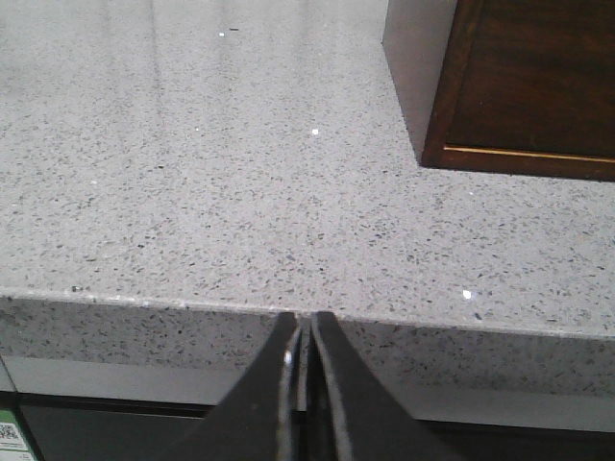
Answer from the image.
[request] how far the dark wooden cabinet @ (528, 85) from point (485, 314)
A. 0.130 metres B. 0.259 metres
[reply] A
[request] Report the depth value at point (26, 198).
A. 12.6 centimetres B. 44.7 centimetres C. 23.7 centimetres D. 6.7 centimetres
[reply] C
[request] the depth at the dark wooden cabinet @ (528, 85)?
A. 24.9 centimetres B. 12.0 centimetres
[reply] A
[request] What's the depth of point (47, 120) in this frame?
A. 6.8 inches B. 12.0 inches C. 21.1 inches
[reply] B
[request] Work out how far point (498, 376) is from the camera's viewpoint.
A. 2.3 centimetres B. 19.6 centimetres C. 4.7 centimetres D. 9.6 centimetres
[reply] B
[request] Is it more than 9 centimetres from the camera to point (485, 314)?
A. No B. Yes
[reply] B
